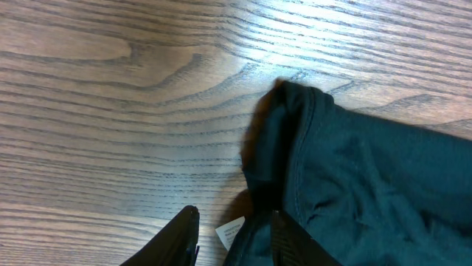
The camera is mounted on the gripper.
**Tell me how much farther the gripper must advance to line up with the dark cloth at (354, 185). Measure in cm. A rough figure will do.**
Looking down the gripper's axis, the fingertips are behind the dark cloth at (354, 185) by 6 centimetres.

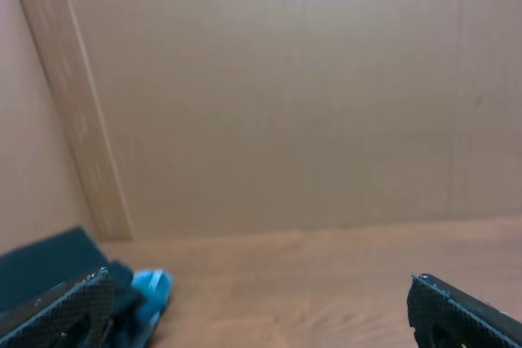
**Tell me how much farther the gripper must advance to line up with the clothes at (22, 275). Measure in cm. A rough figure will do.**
Looking down the gripper's axis, the fingertips are behind the clothes at (22, 275) by 18 centimetres.

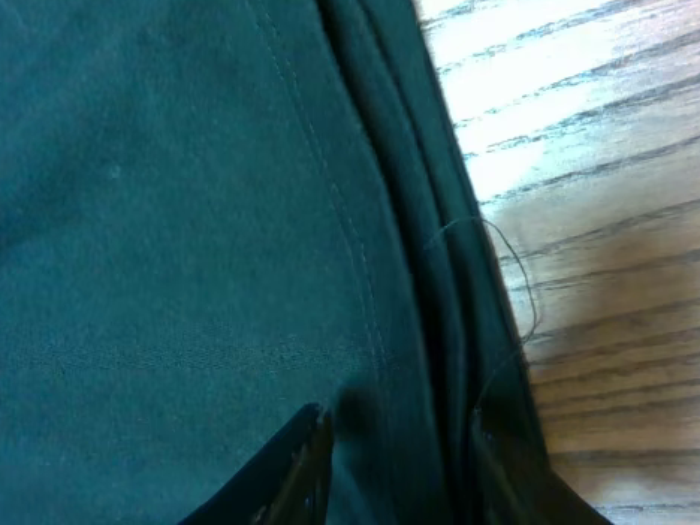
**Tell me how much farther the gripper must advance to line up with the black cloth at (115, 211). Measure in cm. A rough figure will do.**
Looking down the gripper's axis, the fingertips are behind the black cloth at (115, 211) by 4 centimetres.

